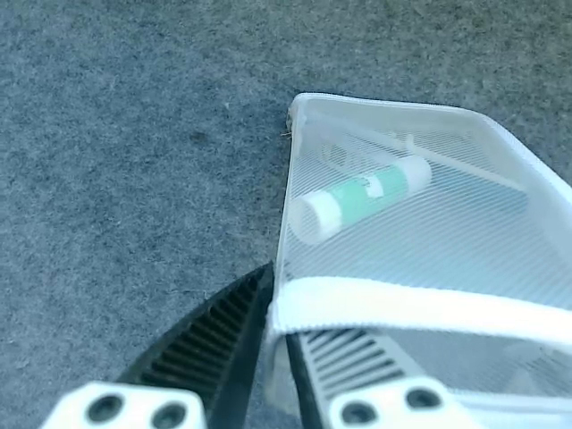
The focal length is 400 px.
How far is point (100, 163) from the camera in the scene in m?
0.282

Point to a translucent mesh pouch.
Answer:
(421, 233)

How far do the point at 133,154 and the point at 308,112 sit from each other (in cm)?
12.4

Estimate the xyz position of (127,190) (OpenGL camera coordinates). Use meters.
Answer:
(-0.109, 0.016, -0.277)

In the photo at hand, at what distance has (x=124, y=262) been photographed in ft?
0.884

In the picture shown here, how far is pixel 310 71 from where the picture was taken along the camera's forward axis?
281 millimetres

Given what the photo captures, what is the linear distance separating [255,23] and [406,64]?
11.0cm

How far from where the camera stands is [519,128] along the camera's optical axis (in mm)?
264

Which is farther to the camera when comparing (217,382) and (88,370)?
(88,370)

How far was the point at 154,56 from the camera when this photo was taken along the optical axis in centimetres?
29.1

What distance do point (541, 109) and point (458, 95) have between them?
2.09 inches

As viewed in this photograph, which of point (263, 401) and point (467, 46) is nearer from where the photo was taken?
point (263, 401)

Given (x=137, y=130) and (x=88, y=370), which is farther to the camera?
(x=137, y=130)

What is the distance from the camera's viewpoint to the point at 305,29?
0.286 metres

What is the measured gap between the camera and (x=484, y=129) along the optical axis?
25.4cm

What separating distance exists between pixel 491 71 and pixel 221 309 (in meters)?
0.254

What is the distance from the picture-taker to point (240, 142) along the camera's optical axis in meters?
0.277

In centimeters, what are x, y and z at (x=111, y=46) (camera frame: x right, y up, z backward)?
(-12.7, 12.2, -29.5)
